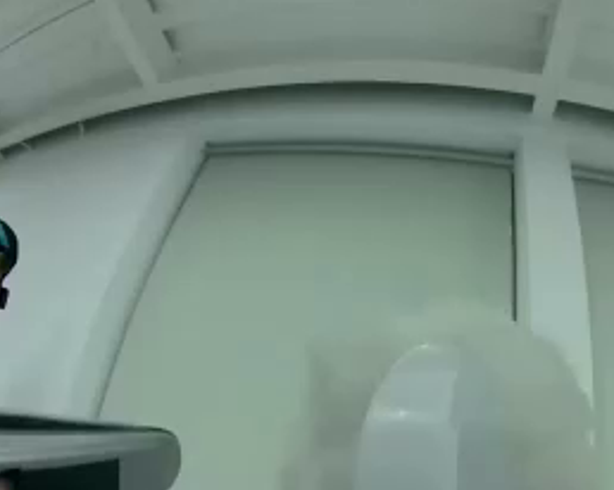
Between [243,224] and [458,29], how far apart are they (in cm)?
124.2

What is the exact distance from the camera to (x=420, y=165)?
1538mm

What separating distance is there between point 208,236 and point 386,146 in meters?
0.86

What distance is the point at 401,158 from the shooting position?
1588 millimetres

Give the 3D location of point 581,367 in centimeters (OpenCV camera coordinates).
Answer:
(79.4, 33.3, 79.9)

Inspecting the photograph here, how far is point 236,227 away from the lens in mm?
1561

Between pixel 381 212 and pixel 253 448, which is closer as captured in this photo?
pixel 253 448

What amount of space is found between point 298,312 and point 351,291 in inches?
7.66

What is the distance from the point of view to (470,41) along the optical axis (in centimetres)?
147.3

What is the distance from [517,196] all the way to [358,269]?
69.3 cm

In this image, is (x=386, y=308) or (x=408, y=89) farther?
(x=408, y=89)

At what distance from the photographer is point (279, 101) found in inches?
71.09

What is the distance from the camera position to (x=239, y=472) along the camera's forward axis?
0.98 metres

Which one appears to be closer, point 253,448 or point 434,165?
point 253,448

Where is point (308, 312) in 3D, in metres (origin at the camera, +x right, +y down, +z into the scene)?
(-0.001, 0.228, 1.240)

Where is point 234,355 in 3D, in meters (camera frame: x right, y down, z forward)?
(-0.256, 0.361, 1.218)

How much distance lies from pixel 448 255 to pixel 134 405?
124.8 centimetres

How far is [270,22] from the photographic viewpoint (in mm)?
1728

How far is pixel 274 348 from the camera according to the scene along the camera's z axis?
3.913 ft

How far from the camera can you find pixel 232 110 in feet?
6.08

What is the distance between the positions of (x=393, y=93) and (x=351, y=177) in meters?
0.46
